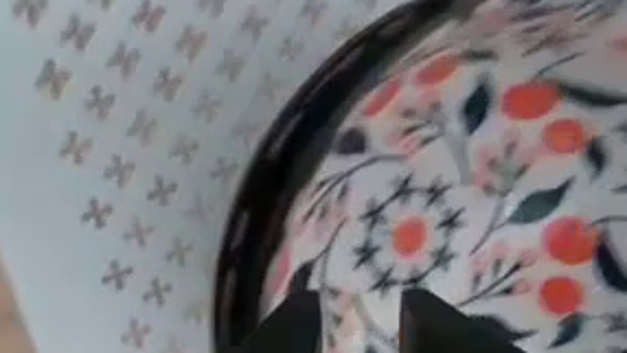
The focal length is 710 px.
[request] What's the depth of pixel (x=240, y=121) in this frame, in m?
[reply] 0.179 m
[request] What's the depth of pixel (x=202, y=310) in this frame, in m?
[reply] 0.183 m
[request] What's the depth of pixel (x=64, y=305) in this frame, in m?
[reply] 0.169 m
